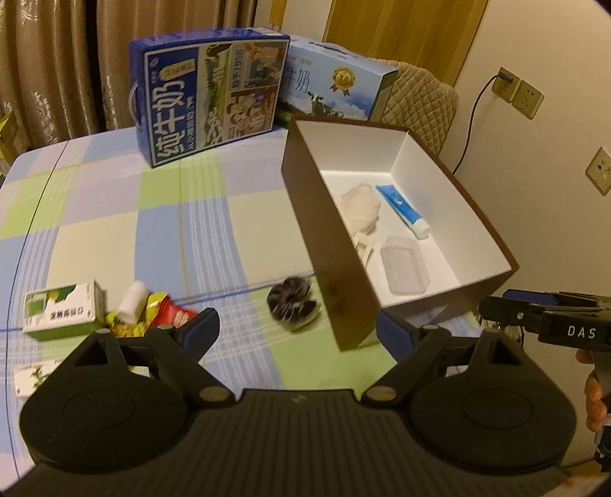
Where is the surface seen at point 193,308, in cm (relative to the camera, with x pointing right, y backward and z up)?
(-13.4, -32.0, -7.3)

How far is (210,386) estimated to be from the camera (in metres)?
0.063

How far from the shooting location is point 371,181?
555mm

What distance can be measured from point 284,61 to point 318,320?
1.551ft

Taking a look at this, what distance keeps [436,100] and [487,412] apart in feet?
2.984

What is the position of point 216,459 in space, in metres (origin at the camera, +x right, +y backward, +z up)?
(-0.016, -0.040, -0.039)

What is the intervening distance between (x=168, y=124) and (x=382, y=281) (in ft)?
1.407

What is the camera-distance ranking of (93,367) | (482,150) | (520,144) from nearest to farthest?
(93,367) → (520,144) → (482,150)

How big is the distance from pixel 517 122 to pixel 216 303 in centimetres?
88.1

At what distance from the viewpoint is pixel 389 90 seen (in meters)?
0.528

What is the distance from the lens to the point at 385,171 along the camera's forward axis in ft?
1.907

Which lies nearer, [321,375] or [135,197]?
[321,375]

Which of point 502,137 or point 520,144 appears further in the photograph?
point 502,137

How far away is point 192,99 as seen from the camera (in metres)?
0.407

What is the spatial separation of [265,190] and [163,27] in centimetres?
118.3

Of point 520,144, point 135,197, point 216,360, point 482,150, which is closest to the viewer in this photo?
point 216,360

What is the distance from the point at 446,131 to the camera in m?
0.835

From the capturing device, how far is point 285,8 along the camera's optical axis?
696mm

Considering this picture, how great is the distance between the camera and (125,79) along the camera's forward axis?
1.034 meters

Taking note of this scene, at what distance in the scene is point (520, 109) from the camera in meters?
0.570

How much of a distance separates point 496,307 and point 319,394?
18.7 cm

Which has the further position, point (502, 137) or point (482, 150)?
point (482, 150)

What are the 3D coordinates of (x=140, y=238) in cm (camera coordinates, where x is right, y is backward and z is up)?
(-23.6, -36.0, 1.3)
